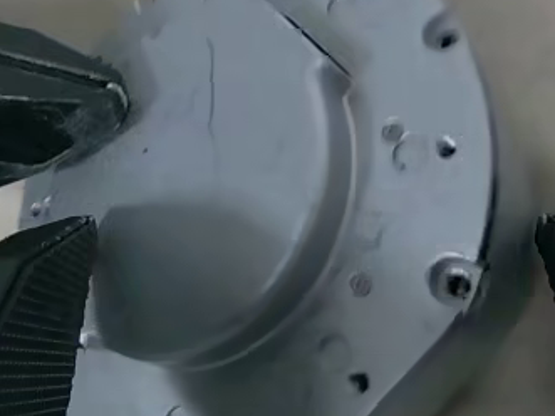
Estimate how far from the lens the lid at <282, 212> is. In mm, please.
Somewhere near 90 mm.

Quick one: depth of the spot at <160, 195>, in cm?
Close to 10.6 cm.

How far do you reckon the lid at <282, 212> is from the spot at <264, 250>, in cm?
It comes to 0.6 cm.

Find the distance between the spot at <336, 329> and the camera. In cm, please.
Maybe 8.7 cm.

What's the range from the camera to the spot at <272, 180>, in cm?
It's about 9.3 cm away.

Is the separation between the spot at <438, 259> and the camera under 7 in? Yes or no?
Yes

